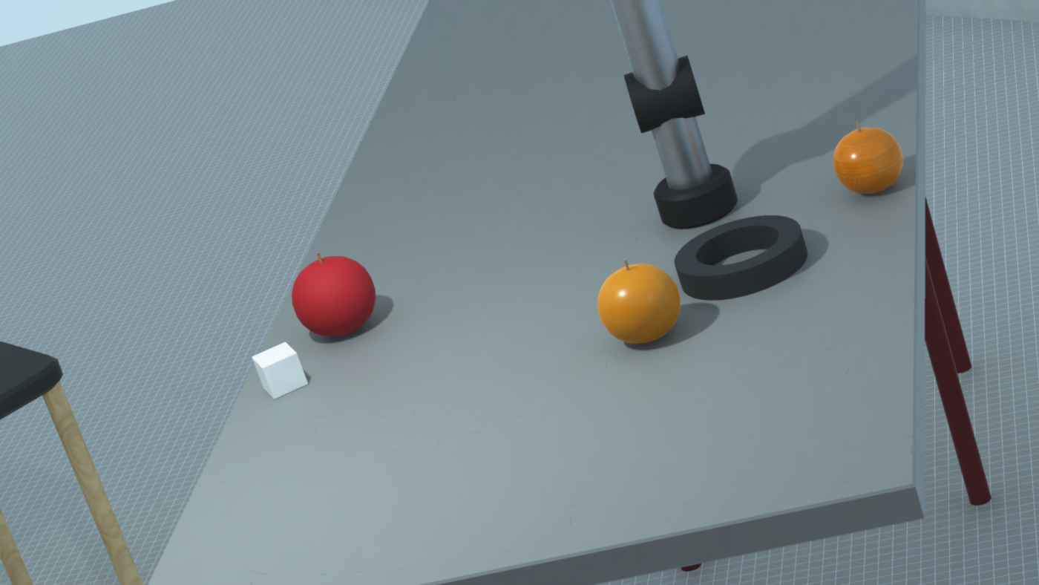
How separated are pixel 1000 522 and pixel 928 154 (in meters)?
1.26

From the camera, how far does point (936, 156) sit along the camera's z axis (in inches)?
181.85

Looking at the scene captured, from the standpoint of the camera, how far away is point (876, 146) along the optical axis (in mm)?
2520

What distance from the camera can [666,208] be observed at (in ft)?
8.56

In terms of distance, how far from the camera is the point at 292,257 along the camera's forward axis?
16.778 ft

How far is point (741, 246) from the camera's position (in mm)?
2519

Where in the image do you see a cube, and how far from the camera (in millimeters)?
(280, 370), 2538 millimeters

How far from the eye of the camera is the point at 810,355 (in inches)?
90.04

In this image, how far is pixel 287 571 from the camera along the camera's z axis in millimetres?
2223

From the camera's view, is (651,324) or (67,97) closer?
(651,324)

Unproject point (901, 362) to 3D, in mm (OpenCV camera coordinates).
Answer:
(302, 56, 2226)

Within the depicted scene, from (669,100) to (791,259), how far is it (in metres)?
0.22

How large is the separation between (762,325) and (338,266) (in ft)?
1.46

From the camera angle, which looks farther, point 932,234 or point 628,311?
point 932,234

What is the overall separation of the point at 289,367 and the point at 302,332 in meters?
0.13

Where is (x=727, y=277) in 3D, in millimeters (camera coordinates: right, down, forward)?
(180, -13, 2429)

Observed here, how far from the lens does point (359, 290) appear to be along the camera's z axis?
102.36 inches
